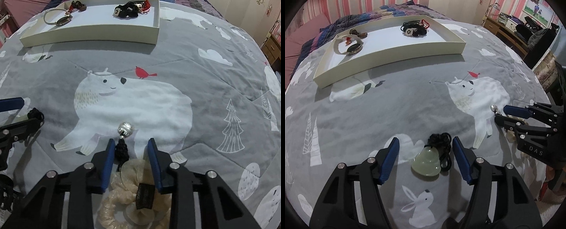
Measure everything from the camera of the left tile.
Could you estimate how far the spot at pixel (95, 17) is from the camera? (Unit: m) 0.235 m, roughly.
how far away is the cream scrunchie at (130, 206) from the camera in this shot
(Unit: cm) Roughly 9.1 cm from the viewpoint.
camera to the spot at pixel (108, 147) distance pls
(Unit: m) Roughly 0.104 m.
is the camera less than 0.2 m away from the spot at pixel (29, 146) yes
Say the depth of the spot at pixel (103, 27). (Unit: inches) It's roughly 6.5 in from the lens.
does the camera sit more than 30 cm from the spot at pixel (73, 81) no
